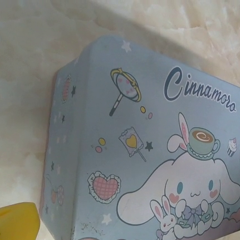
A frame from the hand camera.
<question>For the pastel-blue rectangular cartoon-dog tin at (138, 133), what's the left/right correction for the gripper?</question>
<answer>5 mm to the left.</answer>
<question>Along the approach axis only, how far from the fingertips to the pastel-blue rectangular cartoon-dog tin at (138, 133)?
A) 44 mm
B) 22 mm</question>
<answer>A</answer>
